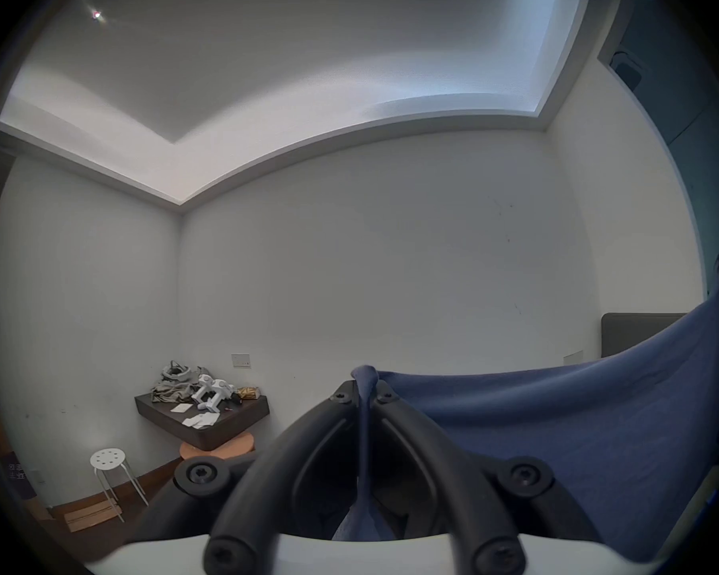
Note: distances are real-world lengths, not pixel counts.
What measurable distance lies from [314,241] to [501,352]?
1.278 meters

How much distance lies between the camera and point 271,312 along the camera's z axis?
4.572 feet

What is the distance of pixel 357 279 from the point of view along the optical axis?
4.191 feet

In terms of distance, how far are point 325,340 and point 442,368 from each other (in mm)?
685

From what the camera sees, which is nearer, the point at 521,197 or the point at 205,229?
the point at 521,197

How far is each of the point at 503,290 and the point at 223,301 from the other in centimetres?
186.4

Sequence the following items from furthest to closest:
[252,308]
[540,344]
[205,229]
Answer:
[205,229] > [252,308] > [540,344]

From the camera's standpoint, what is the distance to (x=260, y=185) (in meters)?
1.507

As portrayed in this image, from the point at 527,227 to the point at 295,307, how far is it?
1488 mm

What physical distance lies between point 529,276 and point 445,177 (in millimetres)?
764

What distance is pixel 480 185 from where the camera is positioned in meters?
1.146

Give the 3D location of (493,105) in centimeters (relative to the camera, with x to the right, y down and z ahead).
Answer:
(92.6, -127.1, 104.7)

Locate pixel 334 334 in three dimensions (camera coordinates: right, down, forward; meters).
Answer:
(-0.143, 0.273, 1.285)

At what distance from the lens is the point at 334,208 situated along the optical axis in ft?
4.415

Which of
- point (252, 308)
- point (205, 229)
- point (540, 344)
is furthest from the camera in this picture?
point (205, 229)

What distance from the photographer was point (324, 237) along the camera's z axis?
1.343 m

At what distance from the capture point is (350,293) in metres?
1.281

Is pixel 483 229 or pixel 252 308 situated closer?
pixel 483 229

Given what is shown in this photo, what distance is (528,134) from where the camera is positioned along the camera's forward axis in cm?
107.2

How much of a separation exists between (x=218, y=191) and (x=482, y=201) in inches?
77.79

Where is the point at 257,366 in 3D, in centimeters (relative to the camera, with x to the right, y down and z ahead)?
(-70.5, 54.4, 139.9)

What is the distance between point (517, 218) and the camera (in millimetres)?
1083

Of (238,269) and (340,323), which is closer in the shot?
(340,323)
